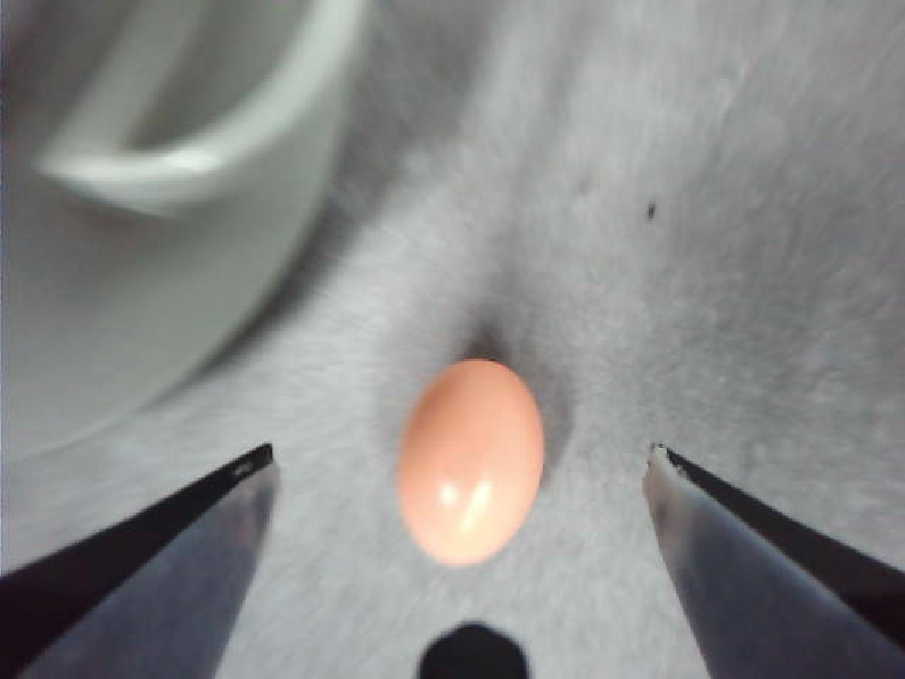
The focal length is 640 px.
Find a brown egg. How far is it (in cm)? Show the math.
Position in the image: (473, 444)
Edges: (455, 564), (486, 362)
Apparent size = sqrt((486 - 455)**2 + (564 - 362)**2) = 204 px
Physical size ~ 5.6 cm
Distance = focal length * physical size / apparent size = 640 * 5.6 / 204 = 17.6 cm
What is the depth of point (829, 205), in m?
0.212
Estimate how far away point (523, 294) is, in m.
0.217
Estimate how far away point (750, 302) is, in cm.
21.1
